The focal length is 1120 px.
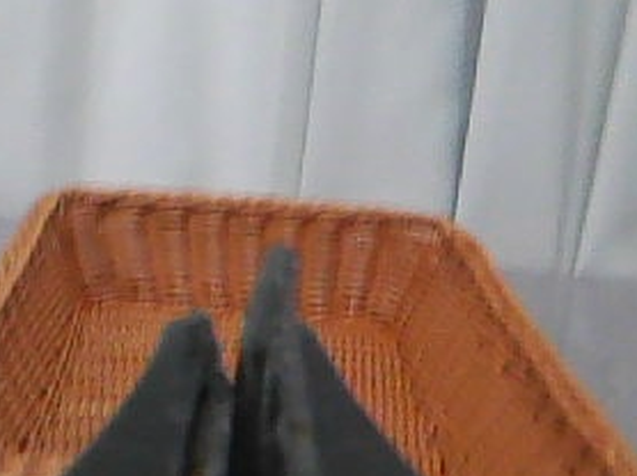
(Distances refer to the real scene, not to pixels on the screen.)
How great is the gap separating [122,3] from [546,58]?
30.1cm

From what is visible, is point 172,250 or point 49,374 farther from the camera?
point 172,250

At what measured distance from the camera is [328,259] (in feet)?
2.140

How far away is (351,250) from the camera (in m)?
0.653

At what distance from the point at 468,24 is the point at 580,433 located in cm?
44.2

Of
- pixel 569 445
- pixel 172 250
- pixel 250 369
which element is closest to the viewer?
pixel 250 369

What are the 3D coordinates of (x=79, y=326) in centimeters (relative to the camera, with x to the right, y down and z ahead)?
(-12.5, 4.6, 58.5)

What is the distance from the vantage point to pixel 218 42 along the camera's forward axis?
778mm

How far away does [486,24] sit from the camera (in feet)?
2.569

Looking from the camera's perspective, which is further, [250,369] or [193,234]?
[193,234]

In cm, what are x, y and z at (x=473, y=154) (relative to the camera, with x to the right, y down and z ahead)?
(11.1, -6.0, 81.3)

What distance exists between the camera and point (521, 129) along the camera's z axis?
812 mm

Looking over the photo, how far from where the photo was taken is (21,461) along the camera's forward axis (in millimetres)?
326

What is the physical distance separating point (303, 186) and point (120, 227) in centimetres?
21.0

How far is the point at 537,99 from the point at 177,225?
30.4 centimetres

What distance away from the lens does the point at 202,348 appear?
112mm

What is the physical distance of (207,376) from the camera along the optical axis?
10.9cm

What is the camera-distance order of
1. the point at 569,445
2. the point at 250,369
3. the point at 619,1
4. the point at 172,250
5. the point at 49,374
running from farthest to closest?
the point at 619,1, the point at 172,250, the point at 49,374, the point at 569,445, the point at 250,369

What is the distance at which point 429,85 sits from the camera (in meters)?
0.803

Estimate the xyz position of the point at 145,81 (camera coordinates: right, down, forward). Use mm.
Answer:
(-123, -111, 784)

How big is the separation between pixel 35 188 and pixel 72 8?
0.135 m

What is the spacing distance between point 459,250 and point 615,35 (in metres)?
0.280

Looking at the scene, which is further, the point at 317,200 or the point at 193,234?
the point at 317,200
